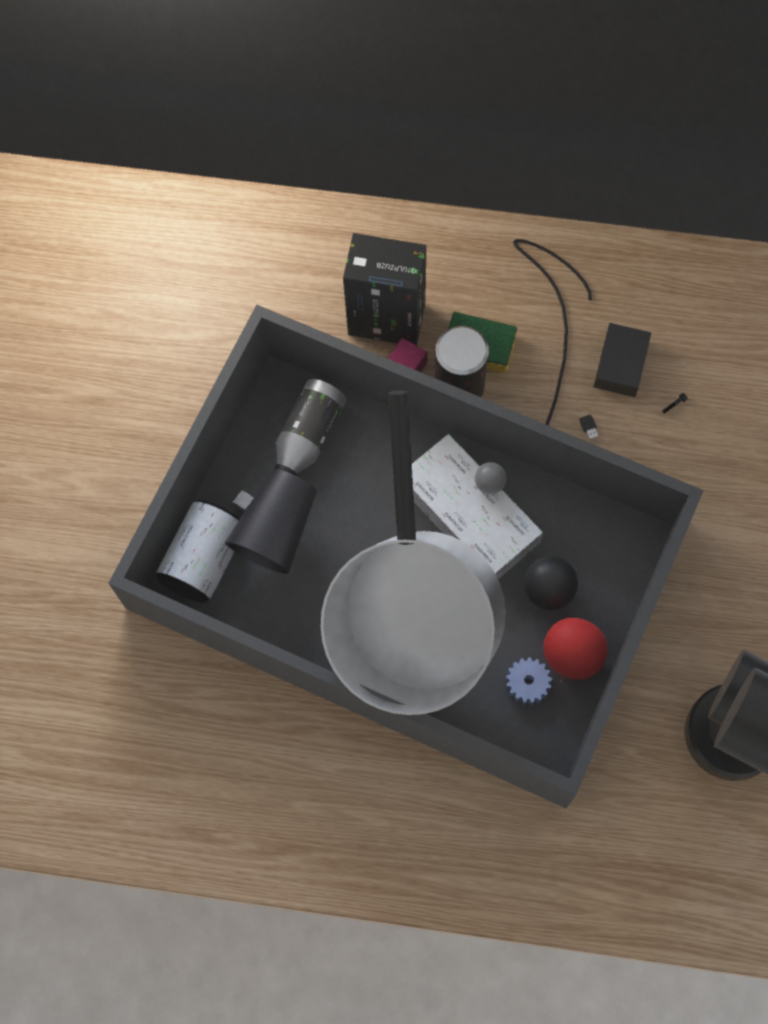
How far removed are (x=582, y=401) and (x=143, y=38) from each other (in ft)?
2.52

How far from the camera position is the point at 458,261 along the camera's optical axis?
82.67 inches

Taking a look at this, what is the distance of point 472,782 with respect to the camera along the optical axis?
1.88 m

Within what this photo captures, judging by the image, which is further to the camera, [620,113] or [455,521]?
[620,113]

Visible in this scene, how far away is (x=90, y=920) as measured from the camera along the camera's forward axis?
2744 mm

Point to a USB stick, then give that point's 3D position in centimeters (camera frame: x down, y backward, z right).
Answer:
[589,426], at (-11.1, -201.3, 26.7)

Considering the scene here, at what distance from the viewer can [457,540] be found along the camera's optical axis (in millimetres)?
1833

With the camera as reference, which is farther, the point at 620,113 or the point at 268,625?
the point at 620,113

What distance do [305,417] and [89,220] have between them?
44.3 cm

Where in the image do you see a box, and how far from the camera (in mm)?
[471,507], 1939 mm

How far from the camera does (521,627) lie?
1937 mm

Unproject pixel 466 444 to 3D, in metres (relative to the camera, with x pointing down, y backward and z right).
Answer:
(-0.088, -2.014, 0.107)

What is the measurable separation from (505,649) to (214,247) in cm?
67.9

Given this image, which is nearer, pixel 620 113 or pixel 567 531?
pixel 567 531

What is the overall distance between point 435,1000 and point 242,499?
3.790 feet

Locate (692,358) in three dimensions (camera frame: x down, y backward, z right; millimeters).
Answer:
(-203, -2050, 408)

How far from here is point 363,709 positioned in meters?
1.86

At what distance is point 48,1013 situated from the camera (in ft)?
8.84

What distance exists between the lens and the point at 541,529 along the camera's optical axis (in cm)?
197.6
